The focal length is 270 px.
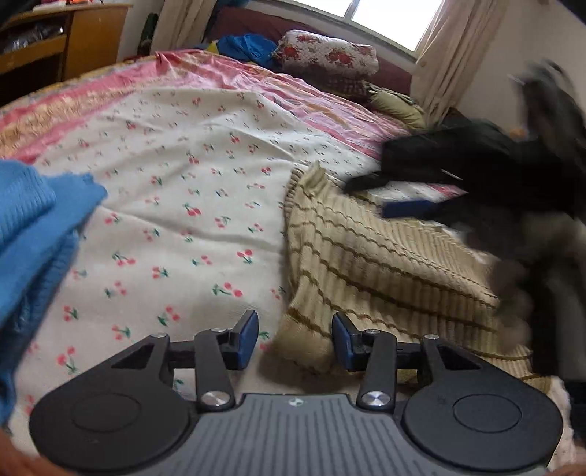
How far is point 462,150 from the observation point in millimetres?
120

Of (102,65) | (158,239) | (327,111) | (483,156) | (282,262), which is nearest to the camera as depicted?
(483,156)

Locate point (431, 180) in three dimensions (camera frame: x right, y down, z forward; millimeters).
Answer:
(84, -46, 151)

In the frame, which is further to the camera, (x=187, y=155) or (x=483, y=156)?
(x=187, y=155)

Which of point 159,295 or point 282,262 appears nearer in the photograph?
point 159,295

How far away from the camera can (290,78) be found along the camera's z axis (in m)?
0.984

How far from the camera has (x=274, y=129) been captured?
42.3cm

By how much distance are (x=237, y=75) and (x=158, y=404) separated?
2.699ft

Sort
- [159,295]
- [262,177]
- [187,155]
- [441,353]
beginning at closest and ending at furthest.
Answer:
[441,353]
[159,295]
[187,155]
[262,177]

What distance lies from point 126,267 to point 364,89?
1662 mm

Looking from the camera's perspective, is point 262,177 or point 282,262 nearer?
point 282,262

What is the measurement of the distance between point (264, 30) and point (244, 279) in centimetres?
200.1

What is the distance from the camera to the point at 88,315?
5.01 inches

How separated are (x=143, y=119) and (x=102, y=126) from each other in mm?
63

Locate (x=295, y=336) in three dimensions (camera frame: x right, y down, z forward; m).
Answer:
(0.000, 0.043, 0.139)

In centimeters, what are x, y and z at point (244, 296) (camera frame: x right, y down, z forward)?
(-3.4, 2.7, 17.4)

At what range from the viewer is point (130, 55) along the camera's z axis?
1.361 meters

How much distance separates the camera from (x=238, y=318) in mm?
165

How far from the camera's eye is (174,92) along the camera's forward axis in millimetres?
366

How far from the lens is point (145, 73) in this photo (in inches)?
19.51

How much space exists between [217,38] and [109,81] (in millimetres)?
1590

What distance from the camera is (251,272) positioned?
193 millimetres

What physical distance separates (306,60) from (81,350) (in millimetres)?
1581
